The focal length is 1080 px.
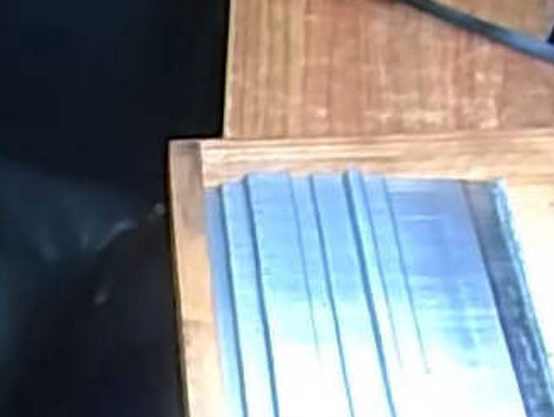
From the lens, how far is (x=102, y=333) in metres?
0.885

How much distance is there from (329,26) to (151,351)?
2.247 ft

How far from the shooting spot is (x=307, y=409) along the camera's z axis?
1.167 ft

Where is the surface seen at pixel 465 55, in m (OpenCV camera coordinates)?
(0.082, -0.067, 0.483)

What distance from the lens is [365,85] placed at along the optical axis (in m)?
0.466

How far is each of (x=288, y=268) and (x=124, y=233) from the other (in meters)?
0.487

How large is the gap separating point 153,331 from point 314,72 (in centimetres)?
68.9

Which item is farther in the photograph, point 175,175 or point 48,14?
point 48,14

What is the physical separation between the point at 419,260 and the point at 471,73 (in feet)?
0.369

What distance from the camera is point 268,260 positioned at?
38.7 cm

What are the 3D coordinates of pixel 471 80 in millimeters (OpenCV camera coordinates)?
(84, -55, 474)

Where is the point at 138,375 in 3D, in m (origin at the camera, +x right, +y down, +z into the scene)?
(-0.135, 0.162, 1.040)

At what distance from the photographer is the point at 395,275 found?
0.394 metres

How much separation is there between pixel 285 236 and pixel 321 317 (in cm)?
3.5

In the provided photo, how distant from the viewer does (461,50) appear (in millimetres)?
484

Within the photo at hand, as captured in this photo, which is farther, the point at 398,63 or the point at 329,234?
the point at 398,63

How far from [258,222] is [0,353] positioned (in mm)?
431

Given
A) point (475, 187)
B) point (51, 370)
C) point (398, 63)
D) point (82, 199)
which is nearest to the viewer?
point (475, 187)

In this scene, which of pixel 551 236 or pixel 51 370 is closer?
pixel 551 236

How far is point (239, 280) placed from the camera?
1.259 ft

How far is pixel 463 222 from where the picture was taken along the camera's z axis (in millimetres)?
417

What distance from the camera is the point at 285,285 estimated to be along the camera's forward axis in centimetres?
38.3

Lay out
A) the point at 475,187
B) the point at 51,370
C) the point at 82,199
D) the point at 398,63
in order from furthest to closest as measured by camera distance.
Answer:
1. the point at 82,199
2. the point at 51,370
3. the point at 398,63
4. the point at 475,187
